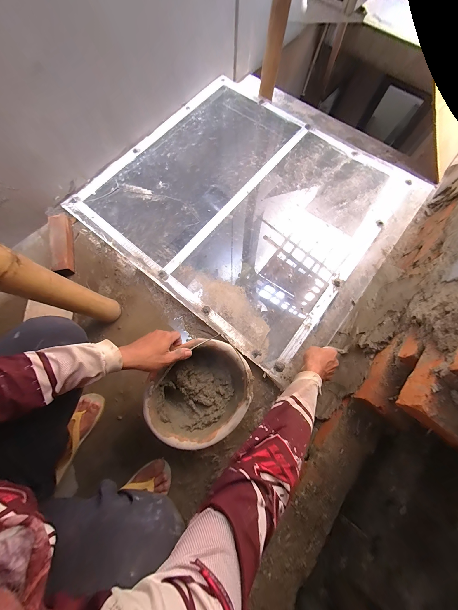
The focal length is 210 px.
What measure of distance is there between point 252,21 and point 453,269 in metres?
1.328

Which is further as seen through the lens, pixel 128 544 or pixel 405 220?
pixel 405 220

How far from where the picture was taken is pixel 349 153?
0.886 m

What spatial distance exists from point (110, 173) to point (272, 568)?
4.313 ft

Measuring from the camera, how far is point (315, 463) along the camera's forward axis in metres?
0.481

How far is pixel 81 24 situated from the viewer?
554 mm

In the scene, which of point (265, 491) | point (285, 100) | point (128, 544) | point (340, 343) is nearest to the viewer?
point (128, 544)

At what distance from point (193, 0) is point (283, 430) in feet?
4.605

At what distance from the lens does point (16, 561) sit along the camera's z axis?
127 millimetres

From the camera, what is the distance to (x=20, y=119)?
55.0cm

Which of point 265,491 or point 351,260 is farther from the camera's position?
point 351,260

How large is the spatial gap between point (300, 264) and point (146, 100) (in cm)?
107.7

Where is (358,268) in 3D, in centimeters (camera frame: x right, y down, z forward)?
(46.7, -13.2, 74.7)

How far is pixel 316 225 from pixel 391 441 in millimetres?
773

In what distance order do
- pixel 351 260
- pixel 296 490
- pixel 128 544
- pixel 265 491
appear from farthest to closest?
pixel 351 260
pixel 296 490
pixel 265 491
pixel 128 544

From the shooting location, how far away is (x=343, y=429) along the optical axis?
1.616 feet

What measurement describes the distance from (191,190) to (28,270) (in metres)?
0.642

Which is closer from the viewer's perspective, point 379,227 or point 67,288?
point 67,288

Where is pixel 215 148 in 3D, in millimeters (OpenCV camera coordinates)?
(-59, -673, 895)

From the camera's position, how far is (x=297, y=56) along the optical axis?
1.347 meters

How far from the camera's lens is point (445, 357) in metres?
0.347

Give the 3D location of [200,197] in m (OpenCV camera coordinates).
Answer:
(-0.112, -0.430, 0.827)

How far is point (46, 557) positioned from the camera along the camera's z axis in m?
0.133
